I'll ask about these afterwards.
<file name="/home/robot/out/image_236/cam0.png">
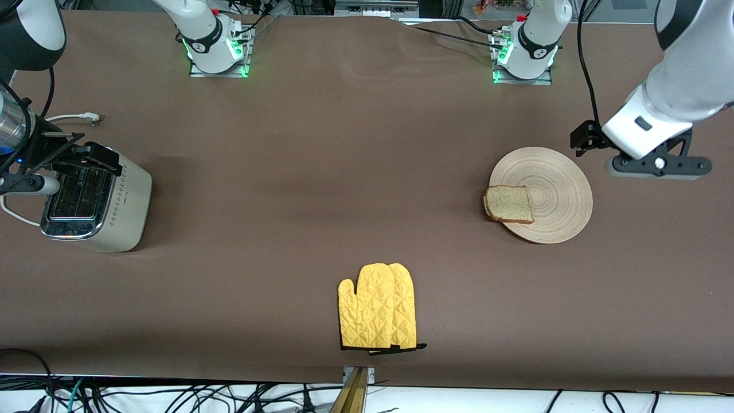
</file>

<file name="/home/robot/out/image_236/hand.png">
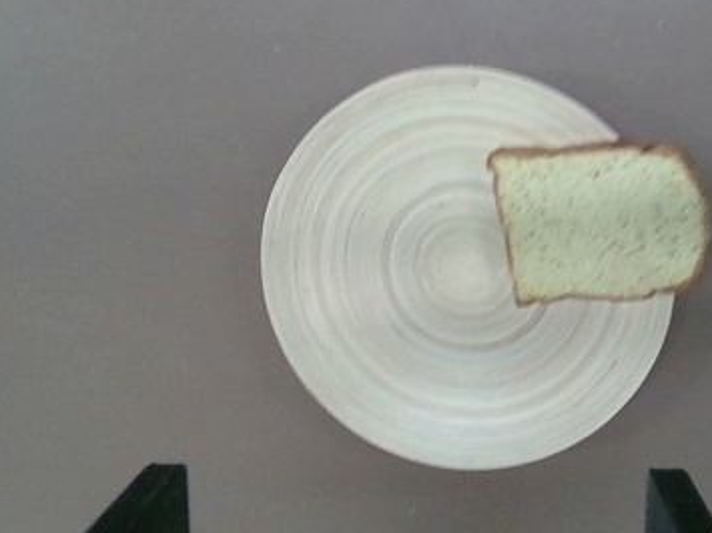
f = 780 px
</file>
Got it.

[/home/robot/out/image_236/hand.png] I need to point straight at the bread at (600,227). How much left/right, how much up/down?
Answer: Right: 9.8 cm and up: 0.5 cm.
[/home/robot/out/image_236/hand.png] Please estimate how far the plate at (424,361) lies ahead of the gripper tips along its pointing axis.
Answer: 42.4 cm.
